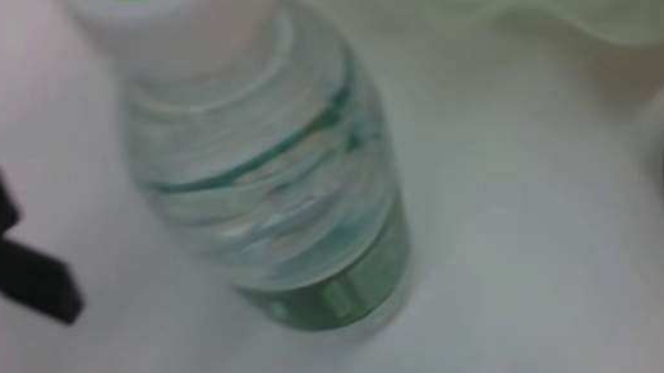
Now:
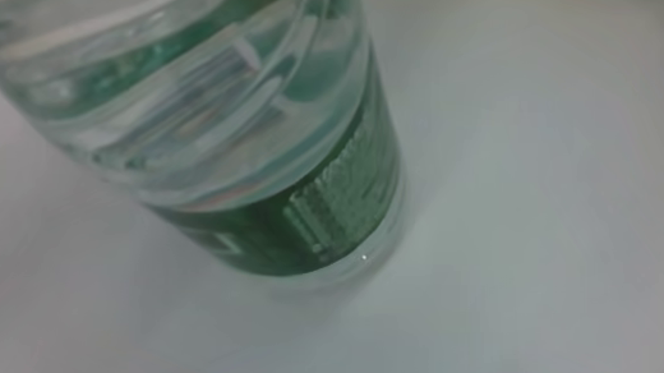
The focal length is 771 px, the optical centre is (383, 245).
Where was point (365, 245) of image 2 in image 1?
[378, 310]
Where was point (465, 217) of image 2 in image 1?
[457, 290]
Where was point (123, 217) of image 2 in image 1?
[182, 270]
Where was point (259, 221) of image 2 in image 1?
[306, 297]
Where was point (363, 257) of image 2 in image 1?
[375, 318]
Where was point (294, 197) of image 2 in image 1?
[333, 282]
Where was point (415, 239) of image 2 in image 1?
[416, 304]
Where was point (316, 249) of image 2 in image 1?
[341, 315]
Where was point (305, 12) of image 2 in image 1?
[357, 172]
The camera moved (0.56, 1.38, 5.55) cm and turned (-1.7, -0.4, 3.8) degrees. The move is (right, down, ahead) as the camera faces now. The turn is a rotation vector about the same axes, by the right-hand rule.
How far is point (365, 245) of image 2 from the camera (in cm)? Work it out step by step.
Match in image 1: (378, 310)
Lens distortion: small
Without the rotation = (378, 310) rotated by (1.7, 0.4, -3.8) degrees = (387, 287)
Shift in y = 287 - 245 = 42 px
Pixels from centre = 287 - 245 = 42 px
Depth = (focal length · move down - pixels from centre · move ahead) / shift = (771 · 1.38 - 42 · 5.55) / 42 = (1063.98 - 233.1) / 42 = 830.88 / 42 = 19.8 cm
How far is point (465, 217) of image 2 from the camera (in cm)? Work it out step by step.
Match in image 1: (457, 290)
Lens distortion: small
Without the rotation = (457, 290) rotated by (1.7, 0.4, -3.8) degrees = (464, 262)
Shift in y = 262 - 217 = 45 px
Pixels from centre = 262 - 245 = 17 px
Depth = (focal length · move down - pixels from centre · move ahead) / shift = (771 · 1.38 - 17 · 5.55) / 45 = (1063.98 - 94.35) / 45 = 969.63 / 45 = 21.5 cm
